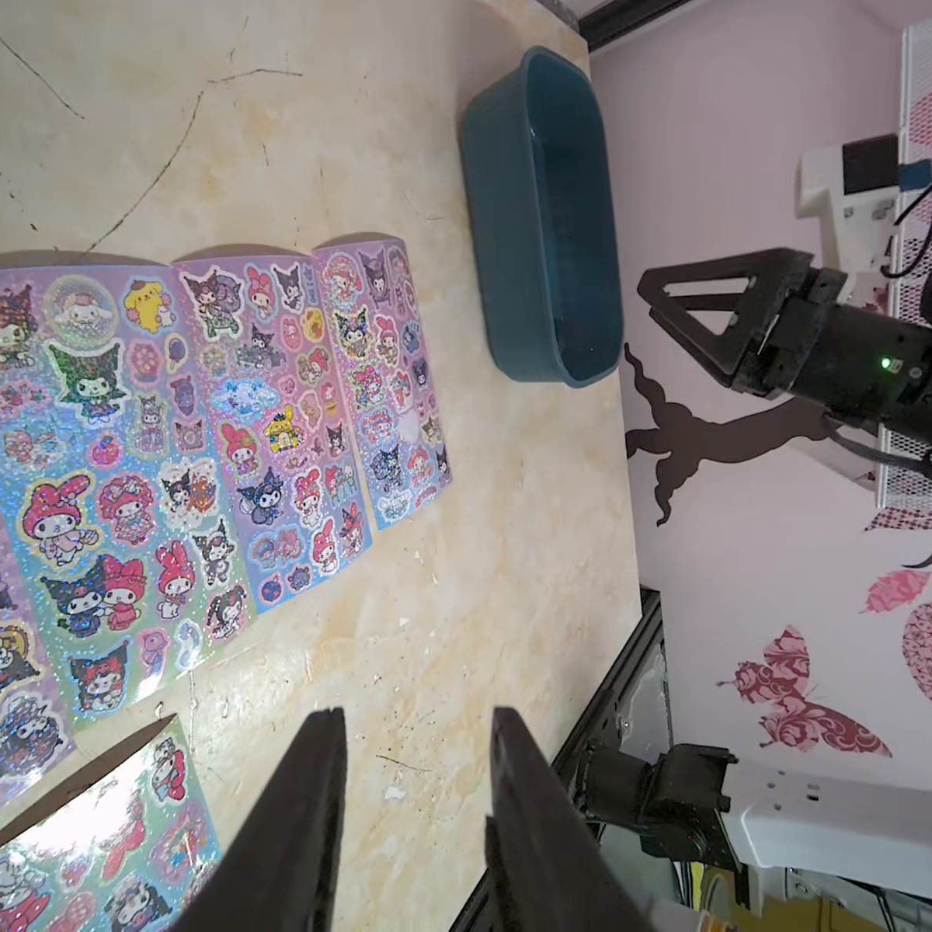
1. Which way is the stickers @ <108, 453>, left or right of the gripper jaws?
Left
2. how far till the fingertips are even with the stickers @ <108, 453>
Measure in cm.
12.6 cm
